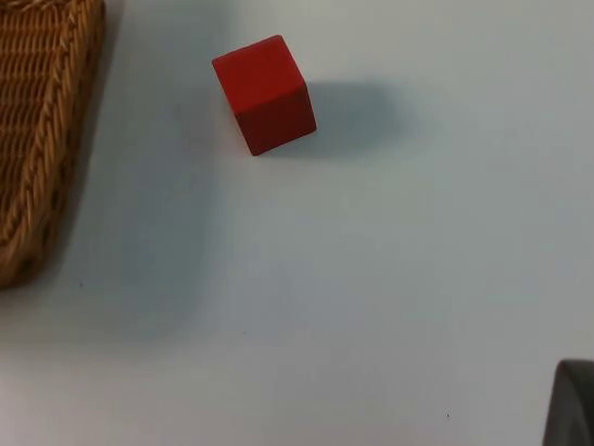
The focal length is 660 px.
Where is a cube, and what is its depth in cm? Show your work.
Position in the image: (264, 85)
Endpoints: (247, 47), (288, 142)
Size in pixels = √((288 − 247)² + (142 − 47)²) = 103 px
Physical size ≈ 6.7 cm
Depth = focal length × physical size / size in pixels = 660 × 6.7 / 103 = 42.9 cm
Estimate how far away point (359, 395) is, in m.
0.373
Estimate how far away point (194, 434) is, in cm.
37.1
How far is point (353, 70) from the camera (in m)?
0.481
